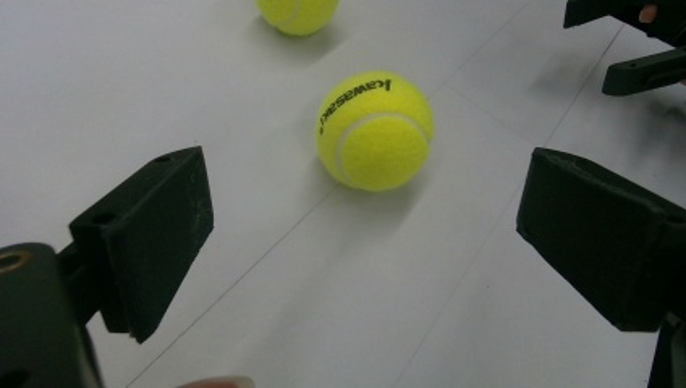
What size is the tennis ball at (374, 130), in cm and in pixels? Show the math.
Actual span ≈ 6.2 cm
Edge pixels: (363, 187), (386, 72)
Span in the image = sqrt((386 - 363)^2 + (187 - 72)^2) = 117 px
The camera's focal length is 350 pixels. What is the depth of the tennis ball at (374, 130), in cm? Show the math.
Depth = focal length * actual span / span in the image = 350 * 6.2 / 117 = 18.5 cm
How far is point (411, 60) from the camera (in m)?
0.293
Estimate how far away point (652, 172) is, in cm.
27.7
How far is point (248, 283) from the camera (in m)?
0.180
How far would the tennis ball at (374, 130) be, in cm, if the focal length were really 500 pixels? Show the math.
Depth = focal length * actual span / span in the image = 500 * 6.2 / 117 = 26.5 cm
